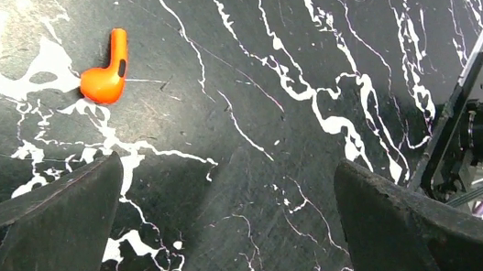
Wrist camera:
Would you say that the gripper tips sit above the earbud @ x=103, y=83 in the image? no
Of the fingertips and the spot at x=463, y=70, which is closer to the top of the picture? the spot at x=463, y=70
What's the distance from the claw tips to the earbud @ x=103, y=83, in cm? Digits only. 5.9
